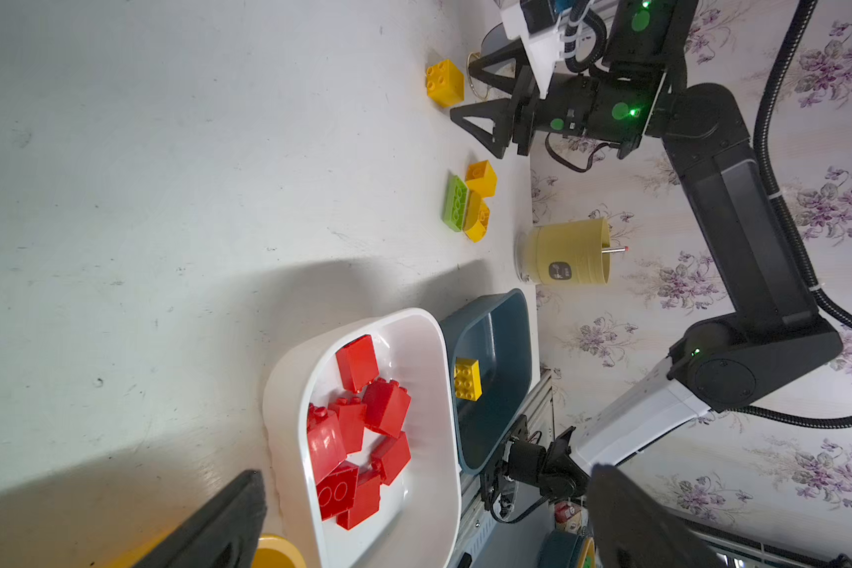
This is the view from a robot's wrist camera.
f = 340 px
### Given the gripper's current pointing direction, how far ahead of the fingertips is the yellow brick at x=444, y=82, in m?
roughly 0.413m

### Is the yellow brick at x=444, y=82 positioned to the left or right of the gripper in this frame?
right

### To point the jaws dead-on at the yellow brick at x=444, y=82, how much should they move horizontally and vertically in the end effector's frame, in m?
right by 0.024m, up by 0.121m

